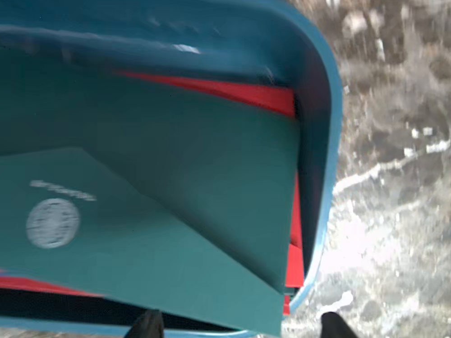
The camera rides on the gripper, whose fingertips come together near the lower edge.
The side offset from the fingertips to the teal storage box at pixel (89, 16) works out to 0.084 metres to the left.
To line up with the dark green envelope at pixel (111, 245), the gripper must shift left.
The fingertips would come level with the teal storage box after a forward move of 0.130 metres.
